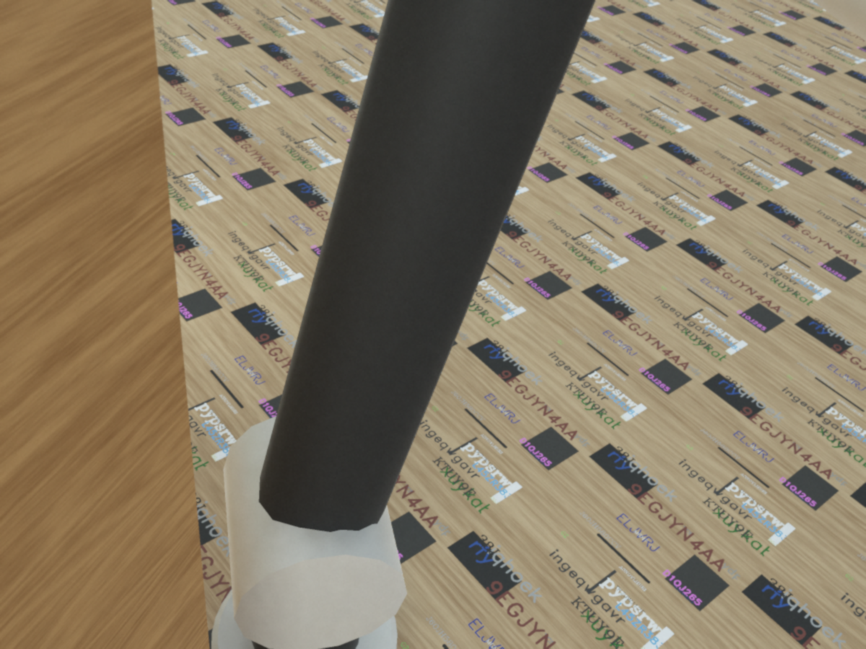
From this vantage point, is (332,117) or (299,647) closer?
(299,647)

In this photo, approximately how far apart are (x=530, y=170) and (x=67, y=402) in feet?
3.07

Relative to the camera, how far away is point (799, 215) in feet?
3.58

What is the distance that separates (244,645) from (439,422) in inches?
10.53

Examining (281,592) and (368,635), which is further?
(368,635)

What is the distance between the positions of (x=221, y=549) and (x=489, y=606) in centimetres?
19.8

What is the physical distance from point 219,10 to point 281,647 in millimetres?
1091

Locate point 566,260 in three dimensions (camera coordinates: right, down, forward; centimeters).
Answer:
(14.3, -6.9, 96.4)

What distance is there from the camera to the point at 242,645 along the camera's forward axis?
55.9 cm

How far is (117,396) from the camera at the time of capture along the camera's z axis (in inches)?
8.87

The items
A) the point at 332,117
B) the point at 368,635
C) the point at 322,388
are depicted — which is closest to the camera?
the point at 322,388

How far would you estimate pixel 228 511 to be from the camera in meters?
0.50

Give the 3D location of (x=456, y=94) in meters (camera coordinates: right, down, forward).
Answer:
(0.008, -0.078, 0.302)

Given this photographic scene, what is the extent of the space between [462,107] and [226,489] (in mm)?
291

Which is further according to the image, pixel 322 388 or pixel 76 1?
pixel 322 388

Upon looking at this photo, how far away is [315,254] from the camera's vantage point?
0.92 m

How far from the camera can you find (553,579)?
26.07 inches

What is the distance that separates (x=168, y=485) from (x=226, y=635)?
33.1 cm

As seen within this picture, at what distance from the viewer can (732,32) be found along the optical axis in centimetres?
150.8

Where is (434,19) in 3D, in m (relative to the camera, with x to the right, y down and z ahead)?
(0.000, -0.099, 0.292)

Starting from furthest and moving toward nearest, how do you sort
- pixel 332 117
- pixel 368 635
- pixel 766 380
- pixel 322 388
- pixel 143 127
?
pixel 332 117, pixel 766 380, pixel 368 635, pixel 322 388, pixel 143 127

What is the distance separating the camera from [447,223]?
33.4 cm

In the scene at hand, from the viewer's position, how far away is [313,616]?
0.47 m
